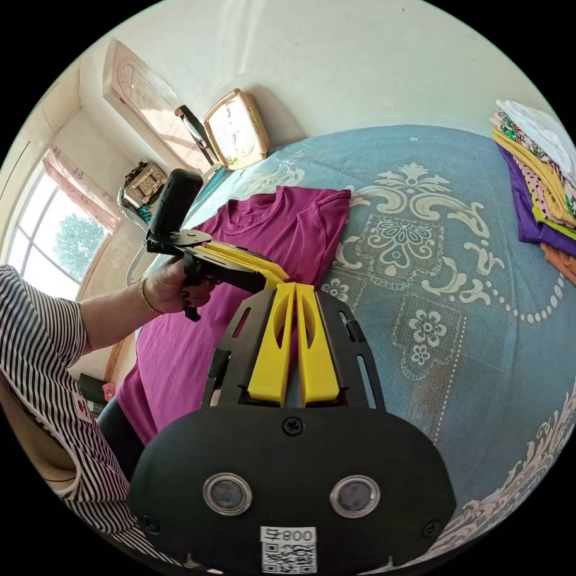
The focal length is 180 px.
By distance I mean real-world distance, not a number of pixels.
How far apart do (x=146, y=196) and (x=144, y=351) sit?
1743 millimetres

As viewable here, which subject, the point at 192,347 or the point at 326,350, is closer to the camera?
the point at 326,350

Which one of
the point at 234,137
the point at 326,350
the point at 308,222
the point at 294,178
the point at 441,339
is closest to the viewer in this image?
the point at 326,350

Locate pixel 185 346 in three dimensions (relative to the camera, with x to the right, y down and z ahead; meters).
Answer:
(-0.173, 0.098, 0.261)

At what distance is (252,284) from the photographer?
0.537ft

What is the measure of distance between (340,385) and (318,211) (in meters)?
0.233

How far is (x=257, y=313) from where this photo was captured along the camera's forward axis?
0.305 ft

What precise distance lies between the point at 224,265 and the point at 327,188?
0.239 meters

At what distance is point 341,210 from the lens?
0.228 metres

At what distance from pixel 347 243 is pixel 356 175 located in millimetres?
165

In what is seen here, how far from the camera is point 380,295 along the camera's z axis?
15.6 cm

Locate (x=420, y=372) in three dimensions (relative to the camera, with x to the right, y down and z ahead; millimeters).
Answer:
(104, 66, 106)

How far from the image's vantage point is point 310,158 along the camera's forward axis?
385mm

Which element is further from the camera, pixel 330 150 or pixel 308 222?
pixel 330 150

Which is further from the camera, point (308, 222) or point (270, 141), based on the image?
point (270, 141)

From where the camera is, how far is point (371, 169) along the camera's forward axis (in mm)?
252

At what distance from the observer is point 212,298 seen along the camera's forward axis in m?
0.286

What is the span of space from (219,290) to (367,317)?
0.765 ft

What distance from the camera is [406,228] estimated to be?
173 mm

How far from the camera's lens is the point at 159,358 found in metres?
0.288

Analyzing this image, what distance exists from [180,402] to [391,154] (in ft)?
1.857

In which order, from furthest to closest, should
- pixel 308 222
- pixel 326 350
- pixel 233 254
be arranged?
pixel 308 222
pixel 233 254
pixel 326 350

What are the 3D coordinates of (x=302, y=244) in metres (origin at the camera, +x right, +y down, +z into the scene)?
(0.019, -0.058, 0.232)
